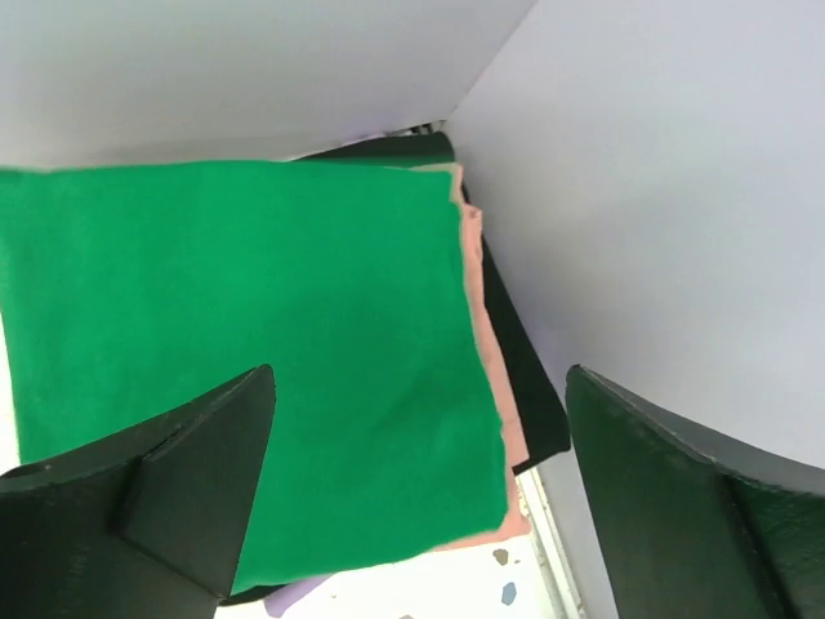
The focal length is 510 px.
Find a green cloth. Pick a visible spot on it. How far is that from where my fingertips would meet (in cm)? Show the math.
Where the fingertips would meet: pixel (418, 378), depth ≈ 14.9 cm
Green cloth: pixel (156, 280), depth ≈ 23.9 cm
Forward = object depth − fingertip depth = 23.9 − 14.9 = 9.0 cm
Right of the fingertips ≈ -12.5 cm
Down from the fingertips ≈ -3.5 cm
Distance = √(forward² + right² + down²) = √(9.0² + (-12.5)² + (-3.5)²) = 15.8 cm
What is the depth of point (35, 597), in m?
0.06
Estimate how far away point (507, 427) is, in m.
0.29
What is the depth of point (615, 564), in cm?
11.1
